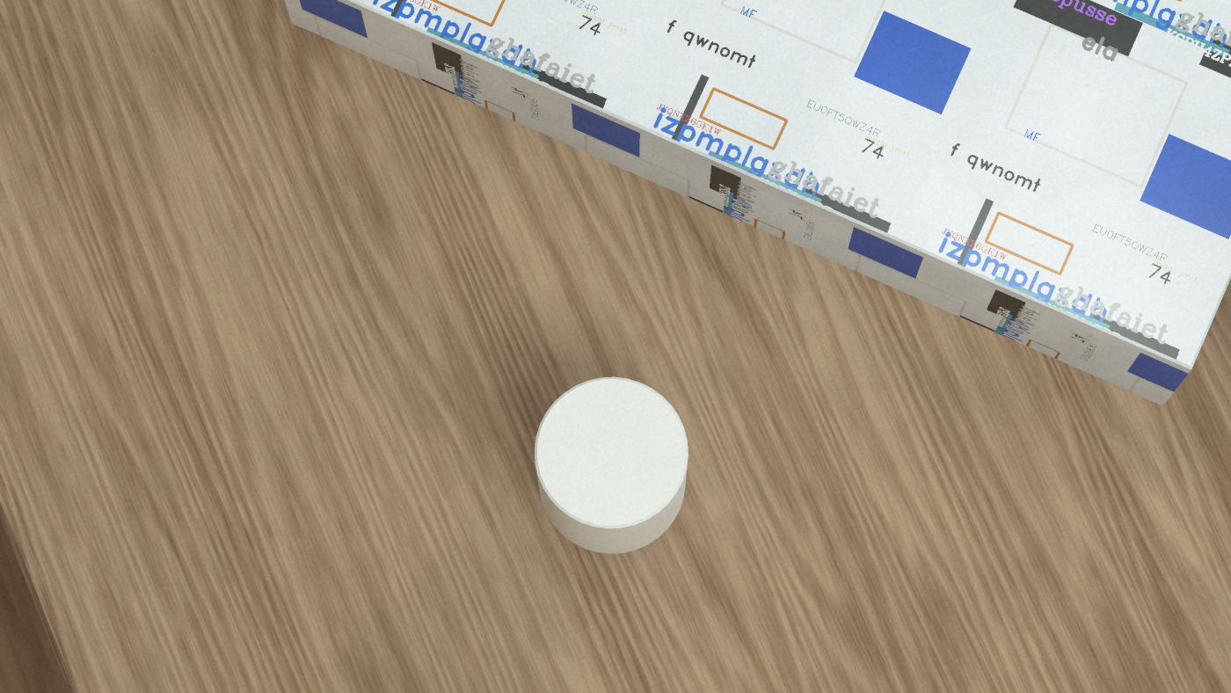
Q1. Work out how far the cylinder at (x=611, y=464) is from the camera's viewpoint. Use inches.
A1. 39.9 inches

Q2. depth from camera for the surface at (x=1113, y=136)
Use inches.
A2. 40.5 inches

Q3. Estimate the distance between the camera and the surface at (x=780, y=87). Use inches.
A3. 40.6 inches

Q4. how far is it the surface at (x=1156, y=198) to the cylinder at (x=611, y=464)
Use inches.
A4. 7.0 inches

